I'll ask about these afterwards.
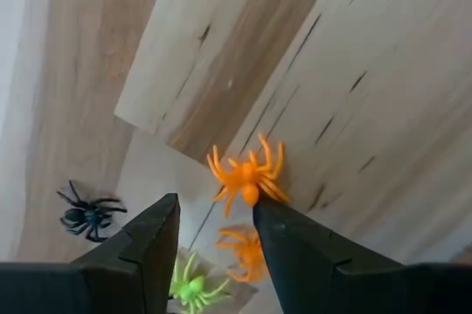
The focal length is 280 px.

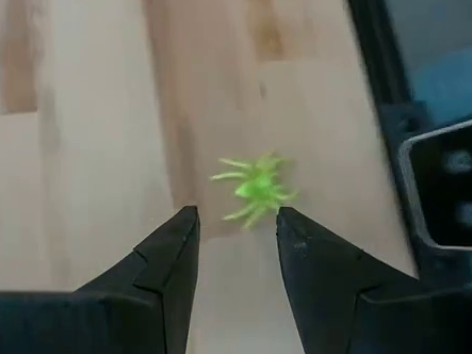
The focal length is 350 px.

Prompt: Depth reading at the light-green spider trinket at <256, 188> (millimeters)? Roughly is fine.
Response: 135

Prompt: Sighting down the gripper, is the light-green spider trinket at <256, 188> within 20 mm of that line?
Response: Yes

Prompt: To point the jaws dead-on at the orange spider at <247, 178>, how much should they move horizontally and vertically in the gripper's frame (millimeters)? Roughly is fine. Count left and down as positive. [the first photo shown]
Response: -8, -15

